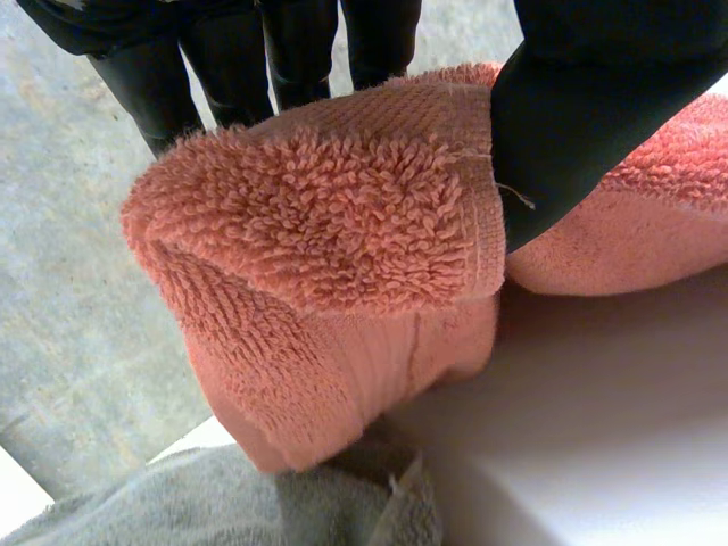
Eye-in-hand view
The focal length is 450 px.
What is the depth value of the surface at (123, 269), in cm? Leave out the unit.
54.9

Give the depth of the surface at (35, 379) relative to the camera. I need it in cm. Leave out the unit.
53.2

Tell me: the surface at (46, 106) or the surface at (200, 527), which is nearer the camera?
surface at (200, 527)

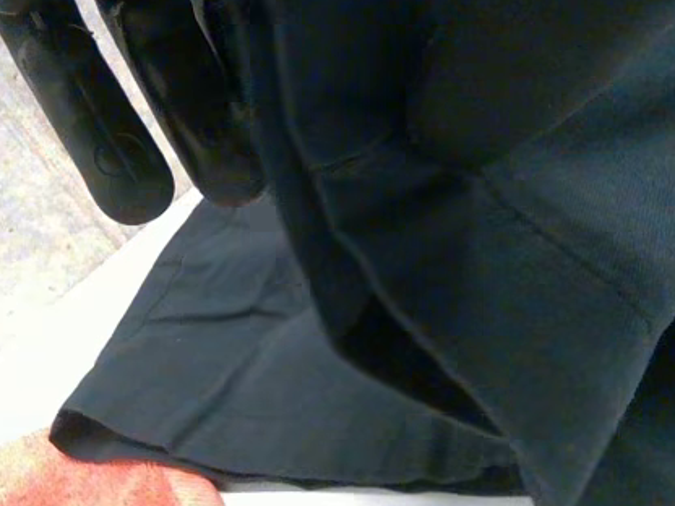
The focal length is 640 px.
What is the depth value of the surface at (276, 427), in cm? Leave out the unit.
27.9

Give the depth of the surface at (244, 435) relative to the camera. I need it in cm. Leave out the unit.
28.2

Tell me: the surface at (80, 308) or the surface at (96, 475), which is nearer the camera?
surface at (96, 475)

